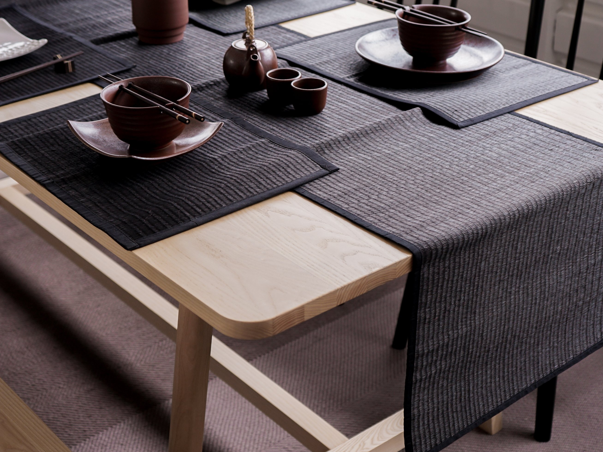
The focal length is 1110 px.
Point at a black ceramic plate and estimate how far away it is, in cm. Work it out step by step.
Location: (444, 70)
Edges: (355, 50), (501, 59)
Apparent span = sqrt((501 - 355)**2 + (59 - 50)**2) = 146 px
Actual span ~ 23.3 cm
Depth = focal length * actual span / apparent span = 1110 * 23.3 / 146 = 177.1 cm
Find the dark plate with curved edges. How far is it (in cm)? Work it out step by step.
Location: (122, 150)
Edges: (77, 137), (211, 137)
Apparent span = 211 - 77 = 134 px
Actual span ~ 17.9 cm
Depth = focal length * actual span / apparent span = 1110 * 17.9 / 134 = 148.3 cm
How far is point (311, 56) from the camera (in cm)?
180.1
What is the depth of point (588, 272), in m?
1.58
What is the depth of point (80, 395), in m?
2.04
